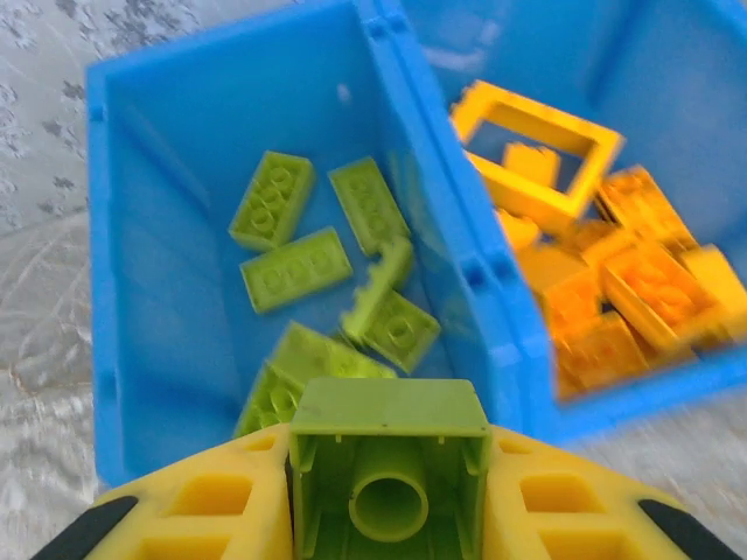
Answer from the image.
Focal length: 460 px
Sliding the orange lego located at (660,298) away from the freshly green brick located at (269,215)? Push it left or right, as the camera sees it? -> right
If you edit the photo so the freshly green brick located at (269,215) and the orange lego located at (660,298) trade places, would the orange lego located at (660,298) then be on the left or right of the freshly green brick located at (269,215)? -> left
